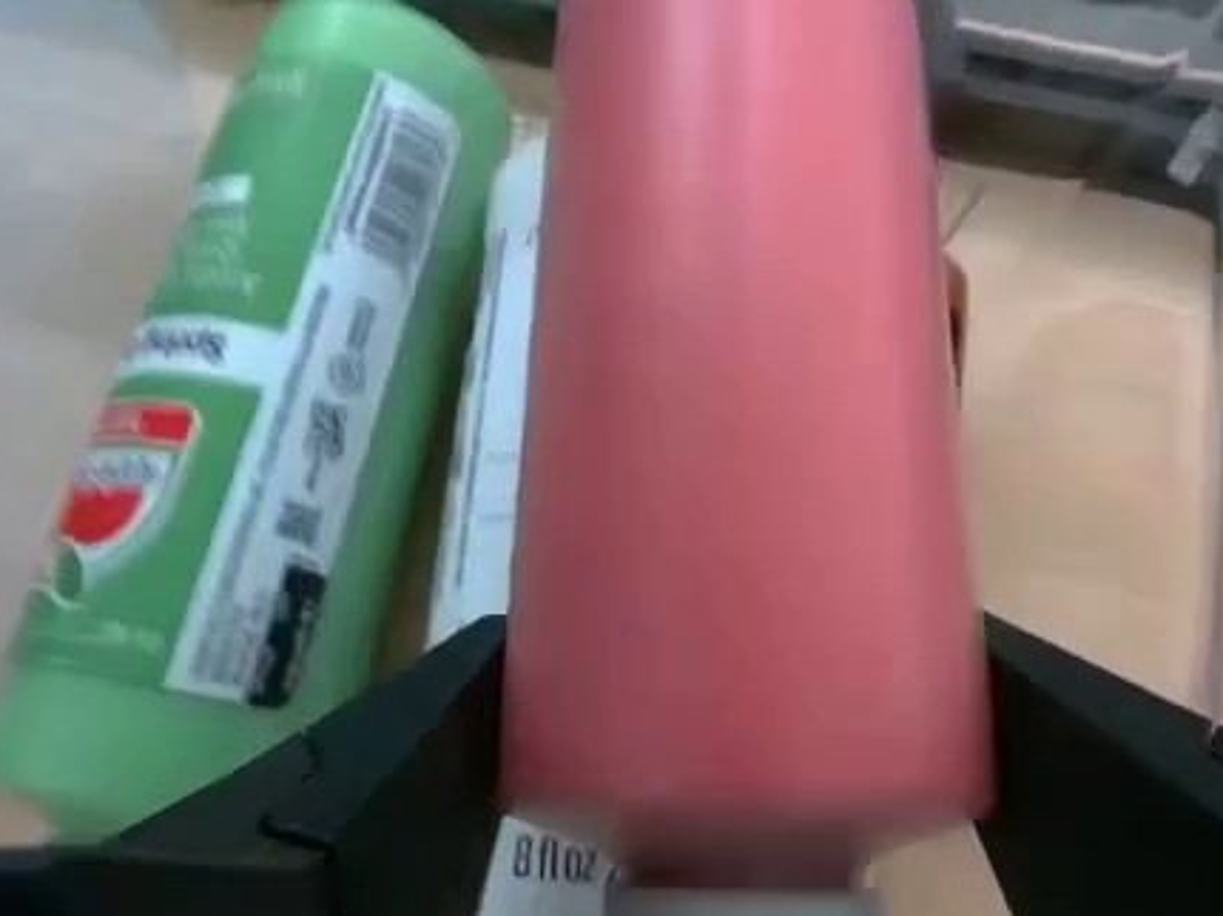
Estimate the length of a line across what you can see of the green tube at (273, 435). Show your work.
Actual size ≈ 4.8 cm
Endpoints: (117, 378), (415, 488)
Apparent size = √((415 − 117)² + (488 − 378)²) = 318 px
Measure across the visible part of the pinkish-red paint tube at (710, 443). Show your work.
Actual size ≈ 4.3 cm
Endpoints: (530, 443), (959, 443)
Apparent size = 959 − 530 = 429 px
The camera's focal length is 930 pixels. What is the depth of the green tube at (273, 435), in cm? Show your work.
Depth = focal length × actual size / apparent size = 930 × 4.8 / 318 = 14.0 cm
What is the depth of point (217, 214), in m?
0.148
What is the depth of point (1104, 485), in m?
0.192
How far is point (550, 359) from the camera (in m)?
0.096
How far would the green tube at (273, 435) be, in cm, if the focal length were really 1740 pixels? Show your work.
Depth = focal length × actual size / apparent size = 1740 × 4.8 / 318 = 26.3 cm
